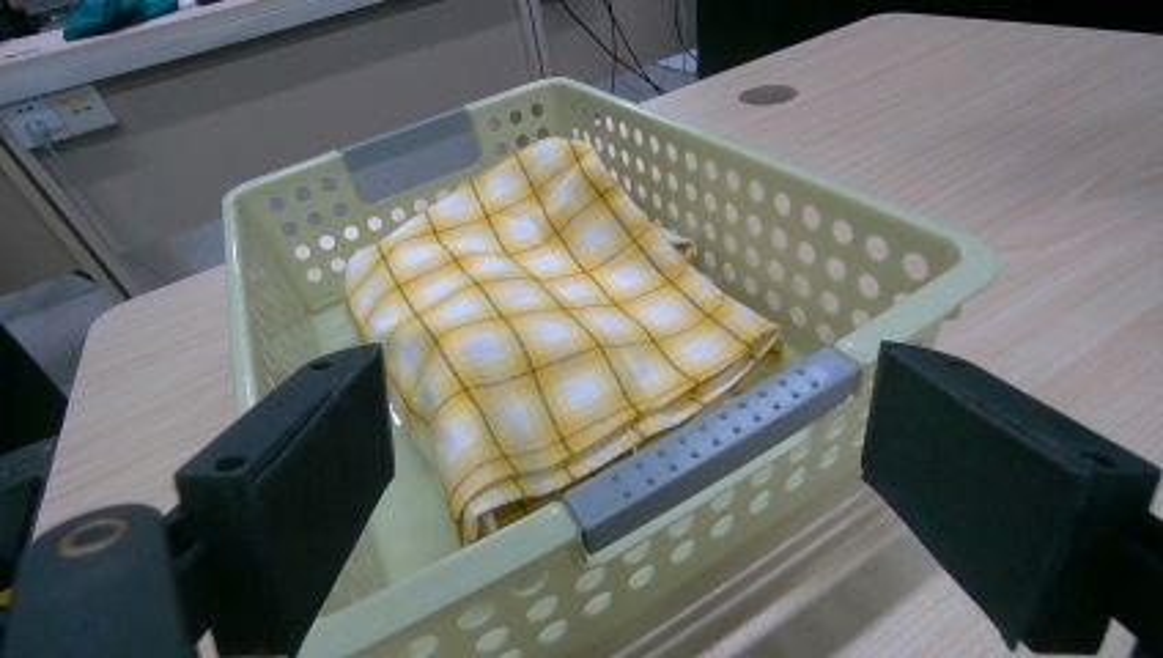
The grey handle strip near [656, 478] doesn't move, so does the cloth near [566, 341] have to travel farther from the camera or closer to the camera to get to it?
Closer
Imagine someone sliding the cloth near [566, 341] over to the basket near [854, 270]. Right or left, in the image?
Right
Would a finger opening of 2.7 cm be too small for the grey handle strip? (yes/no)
No
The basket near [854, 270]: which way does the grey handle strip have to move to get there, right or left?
Right
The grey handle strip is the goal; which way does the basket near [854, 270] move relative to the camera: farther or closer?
Closer
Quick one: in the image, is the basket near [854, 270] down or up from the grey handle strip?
Up
